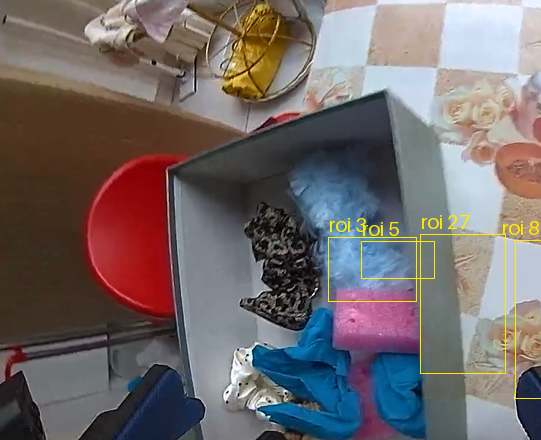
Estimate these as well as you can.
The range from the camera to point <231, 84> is 114.4 cm.
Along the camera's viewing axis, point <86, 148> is 82.5 cm out.
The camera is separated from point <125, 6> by 67.7 cm.
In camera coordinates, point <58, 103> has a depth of 73.3 cm.
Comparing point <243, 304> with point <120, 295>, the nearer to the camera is point <243, 304>.
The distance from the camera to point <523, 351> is 23.9 cm.
